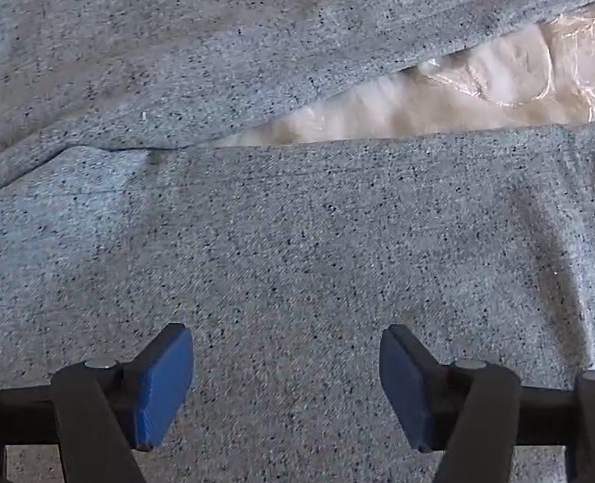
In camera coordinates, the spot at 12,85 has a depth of 0.287 m.
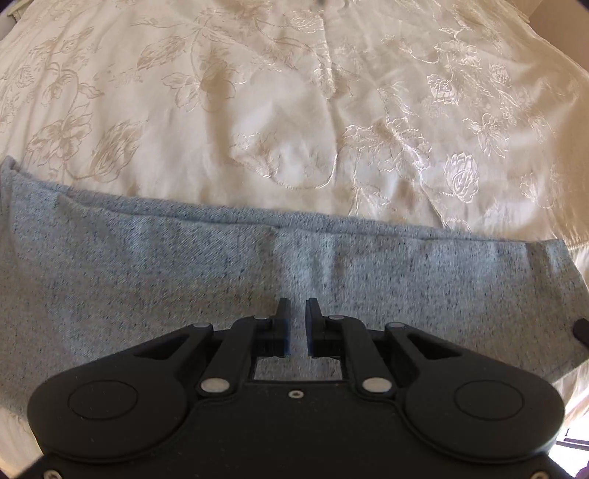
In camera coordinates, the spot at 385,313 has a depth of 0.182 m.
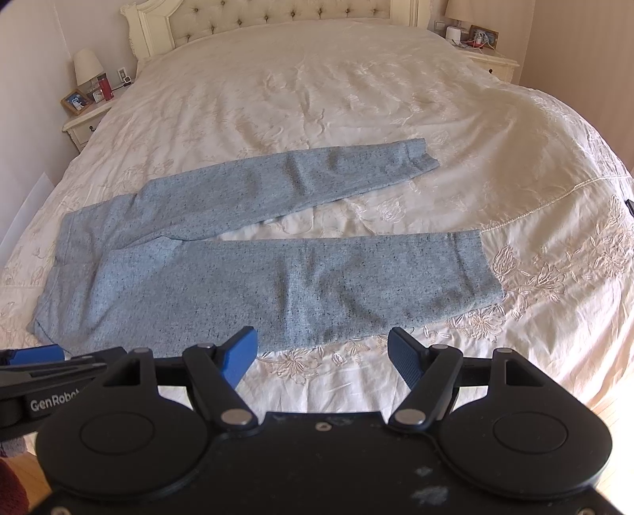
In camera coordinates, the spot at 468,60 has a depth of 0.921 m.
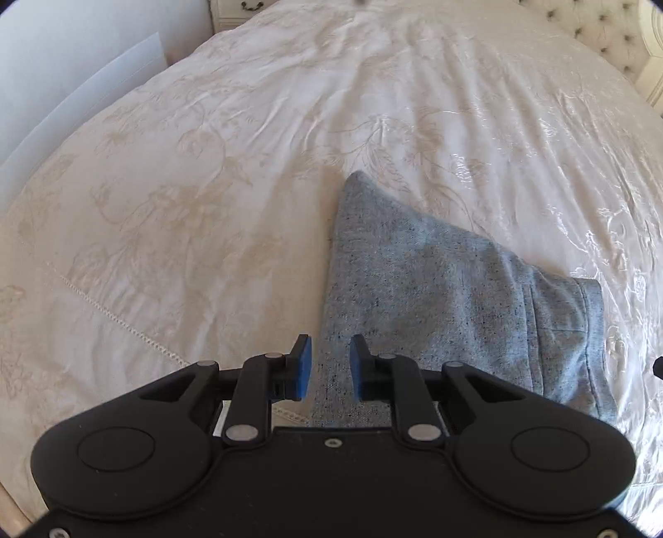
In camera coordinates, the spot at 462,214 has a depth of 0.292 m.
